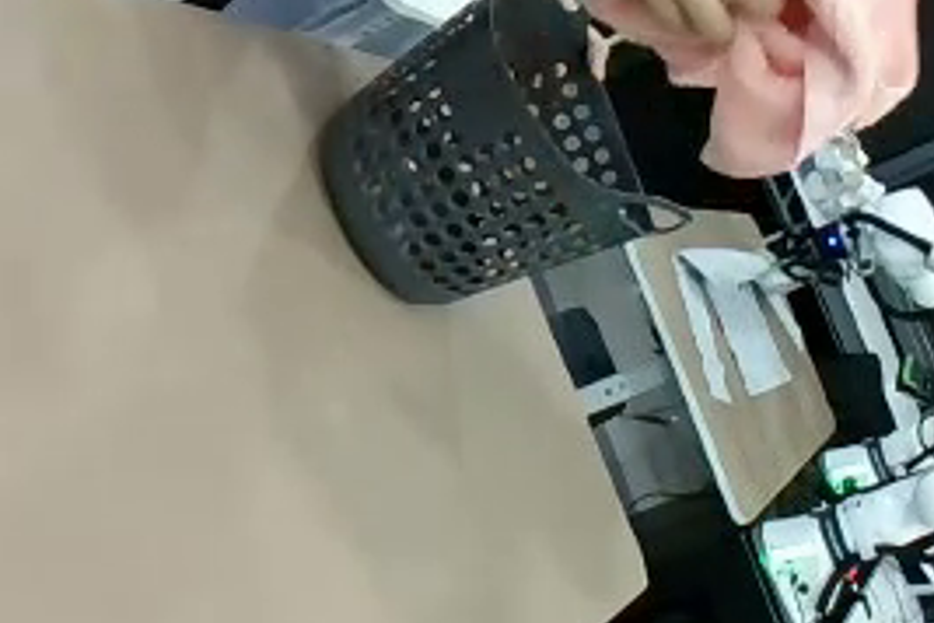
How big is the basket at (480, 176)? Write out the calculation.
Actual size ≈ 20.8 cm
Edge pixels: (433, 32), (517, 277)
Apparent size = √((517 - 433)² + (277 - 32)²) = 259 px
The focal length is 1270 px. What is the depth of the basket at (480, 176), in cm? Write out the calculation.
Distance from the camera = focal length × actual size / apparent size = 1270 × 20.8 / 259 = 102.0 cm
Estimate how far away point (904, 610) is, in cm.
285.0
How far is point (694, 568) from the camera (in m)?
2.21
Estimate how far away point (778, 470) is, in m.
2.39
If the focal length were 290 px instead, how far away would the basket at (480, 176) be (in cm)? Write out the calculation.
Distance from the camera = focal length × actual size / apparent size = 290 × 20.8 / 259 = 23.3 cm
